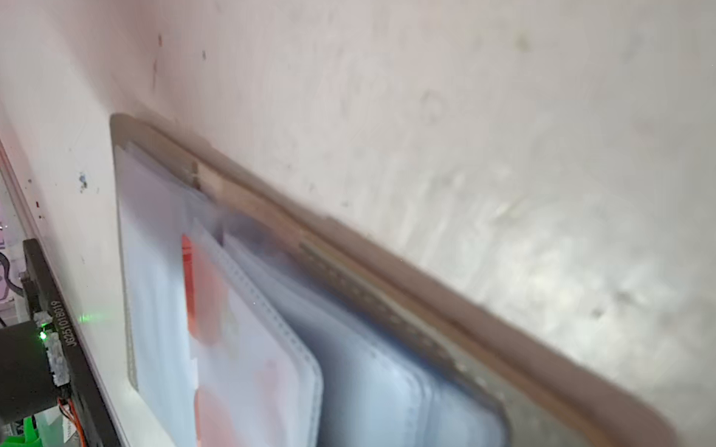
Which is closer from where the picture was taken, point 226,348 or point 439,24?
point 439,24

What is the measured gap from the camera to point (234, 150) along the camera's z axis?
0.109 metres

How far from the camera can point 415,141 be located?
7.2 centimetres

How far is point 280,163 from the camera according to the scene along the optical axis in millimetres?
97

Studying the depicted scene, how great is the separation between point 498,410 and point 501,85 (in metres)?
0.037

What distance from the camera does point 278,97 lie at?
9.3 centimetres

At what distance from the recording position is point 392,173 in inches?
2.99

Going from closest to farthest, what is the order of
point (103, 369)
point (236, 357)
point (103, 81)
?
1. point (236, 357)
2. point (103, 81)
3. point (103, 369)

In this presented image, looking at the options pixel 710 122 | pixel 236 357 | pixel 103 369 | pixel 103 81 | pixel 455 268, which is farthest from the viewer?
pixel 103 369

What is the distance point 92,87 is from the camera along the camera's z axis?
184 millimetres

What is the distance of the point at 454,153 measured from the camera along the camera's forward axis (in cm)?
6.8

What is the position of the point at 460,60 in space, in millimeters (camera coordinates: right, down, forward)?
(12, -19, 65)

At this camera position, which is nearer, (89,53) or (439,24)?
(439,24)

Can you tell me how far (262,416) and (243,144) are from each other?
5.4 cm

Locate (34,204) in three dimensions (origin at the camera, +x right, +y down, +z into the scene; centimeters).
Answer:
(-25.0, -1.4, 35.5)

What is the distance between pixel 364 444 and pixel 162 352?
4.27 inches

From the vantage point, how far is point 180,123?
128mm

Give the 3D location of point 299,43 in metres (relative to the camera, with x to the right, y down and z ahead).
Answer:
(-0.011, -0.029, 0.086)

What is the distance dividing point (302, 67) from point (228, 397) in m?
0.073

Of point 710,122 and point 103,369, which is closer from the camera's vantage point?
point 710,122

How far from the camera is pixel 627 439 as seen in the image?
0.189 ft

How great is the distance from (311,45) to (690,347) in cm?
6.4

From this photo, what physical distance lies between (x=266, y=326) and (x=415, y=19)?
0.056 metres
